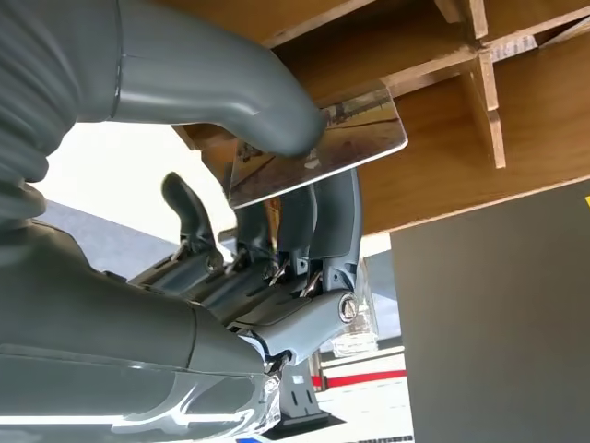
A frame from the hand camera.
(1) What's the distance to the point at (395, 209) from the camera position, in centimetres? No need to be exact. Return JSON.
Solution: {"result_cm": 16}
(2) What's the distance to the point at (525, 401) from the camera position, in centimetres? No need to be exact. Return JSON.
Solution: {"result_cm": 22}
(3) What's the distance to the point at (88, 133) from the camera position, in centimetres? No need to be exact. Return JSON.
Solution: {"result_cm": 31}
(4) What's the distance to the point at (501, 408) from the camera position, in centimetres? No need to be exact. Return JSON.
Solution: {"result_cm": 22}
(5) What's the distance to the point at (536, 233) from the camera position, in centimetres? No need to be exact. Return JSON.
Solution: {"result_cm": 26}
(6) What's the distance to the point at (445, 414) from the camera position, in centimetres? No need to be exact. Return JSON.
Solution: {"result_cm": 24}
